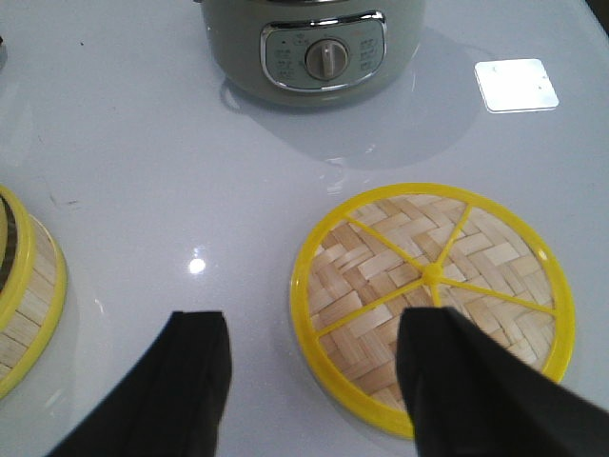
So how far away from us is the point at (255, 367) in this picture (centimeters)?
37.3
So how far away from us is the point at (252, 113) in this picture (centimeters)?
53.6
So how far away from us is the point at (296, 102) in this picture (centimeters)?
49.8
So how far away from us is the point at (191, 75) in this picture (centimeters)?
57.8
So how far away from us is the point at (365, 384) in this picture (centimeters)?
33.8
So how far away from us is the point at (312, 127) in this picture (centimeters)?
51.9
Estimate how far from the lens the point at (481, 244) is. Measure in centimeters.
38.9
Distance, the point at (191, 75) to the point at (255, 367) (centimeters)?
37.2
